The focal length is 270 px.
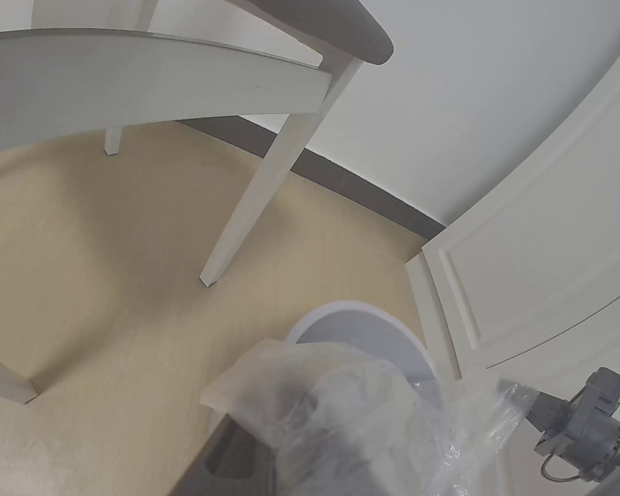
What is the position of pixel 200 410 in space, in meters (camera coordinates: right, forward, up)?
(-0.149, 0.334, -0.234)

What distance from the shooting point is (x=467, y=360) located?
57.6 centimetres

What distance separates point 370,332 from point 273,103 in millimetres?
262

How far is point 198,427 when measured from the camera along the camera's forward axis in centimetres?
31.9

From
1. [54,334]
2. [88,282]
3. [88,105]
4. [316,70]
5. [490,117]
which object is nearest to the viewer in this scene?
[88,105]

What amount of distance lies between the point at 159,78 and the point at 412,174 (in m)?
0.889

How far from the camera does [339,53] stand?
0.646 feet

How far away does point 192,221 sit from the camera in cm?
51.2

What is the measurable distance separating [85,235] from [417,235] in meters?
1.096

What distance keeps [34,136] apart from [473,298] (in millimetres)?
769

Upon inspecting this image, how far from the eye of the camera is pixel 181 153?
1.975ft

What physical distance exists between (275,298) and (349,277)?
0.235 meters

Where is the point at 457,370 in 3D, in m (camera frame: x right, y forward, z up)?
(0.363, 0.593, -0.297)

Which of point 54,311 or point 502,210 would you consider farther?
point 502,210

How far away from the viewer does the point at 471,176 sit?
0.871m

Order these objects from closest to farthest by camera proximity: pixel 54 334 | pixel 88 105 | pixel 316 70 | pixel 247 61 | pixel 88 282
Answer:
pixel 88 105
pixel 247 61
pixel 316 70
pixel 54 334
pixel 88 282

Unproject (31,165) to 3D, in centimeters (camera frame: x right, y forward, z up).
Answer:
(-53.4, 34.5, 15.5)

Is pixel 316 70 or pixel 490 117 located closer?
pixel 316 70

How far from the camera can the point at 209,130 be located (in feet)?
2.286

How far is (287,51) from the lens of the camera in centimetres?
55.9

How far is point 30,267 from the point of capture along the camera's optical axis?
0.914 feet

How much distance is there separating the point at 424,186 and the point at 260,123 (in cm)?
59.0

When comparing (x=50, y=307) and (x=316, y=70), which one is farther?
(x=50, y=307)
